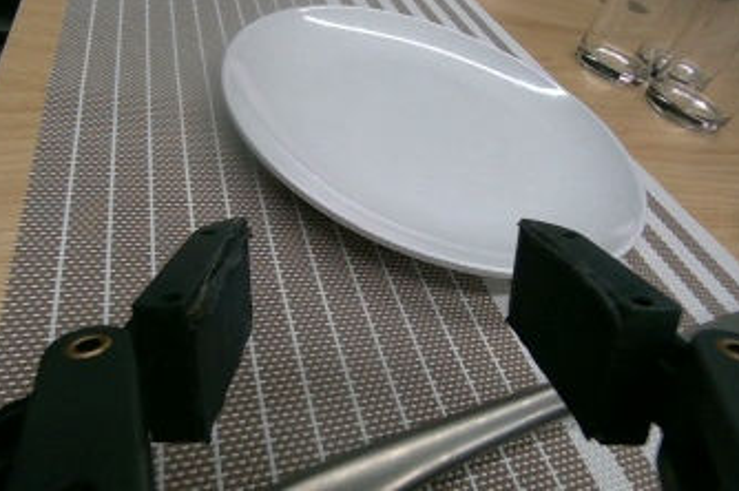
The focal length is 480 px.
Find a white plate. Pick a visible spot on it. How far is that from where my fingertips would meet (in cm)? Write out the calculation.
Where the fingertips would meet: at (378, 259), depth: about 11.4 cm
White plate: at (425, 138), depth: about 22.9 cm
Ahead = object depth - fingertip depth = 22.9 - 11.4 = 11.5 cm
Right of the fingertips: about 3.2 cm
Down from the fingertips: about -5.0 cm
Distance = sqrt(ahead^2 + right^2 + down^2) = sqrt(11.5^2 + 3.2^2 + (-5.0)^2) = 12.9 cm
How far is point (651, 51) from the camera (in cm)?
34.2
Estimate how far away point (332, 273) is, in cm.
16.4
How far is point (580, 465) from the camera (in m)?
0.138
